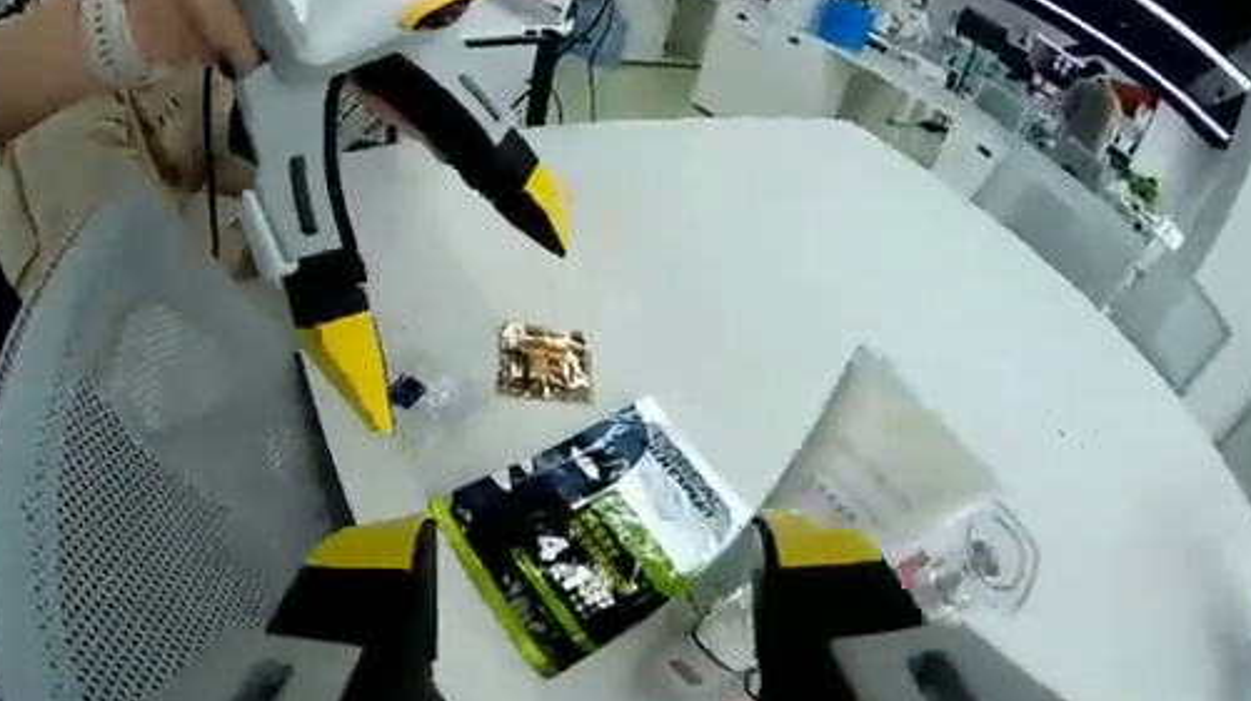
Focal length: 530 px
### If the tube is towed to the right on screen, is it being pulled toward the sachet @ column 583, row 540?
no

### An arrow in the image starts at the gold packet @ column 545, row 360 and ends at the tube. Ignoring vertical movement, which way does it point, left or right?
right

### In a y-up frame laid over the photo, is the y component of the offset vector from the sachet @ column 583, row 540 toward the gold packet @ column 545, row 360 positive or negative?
positive

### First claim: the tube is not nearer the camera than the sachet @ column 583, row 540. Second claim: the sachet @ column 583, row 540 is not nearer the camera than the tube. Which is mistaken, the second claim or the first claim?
the first claim

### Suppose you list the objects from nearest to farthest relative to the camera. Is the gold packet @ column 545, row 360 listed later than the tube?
yes

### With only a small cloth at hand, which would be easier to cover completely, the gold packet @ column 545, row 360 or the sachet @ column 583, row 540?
the gold packet

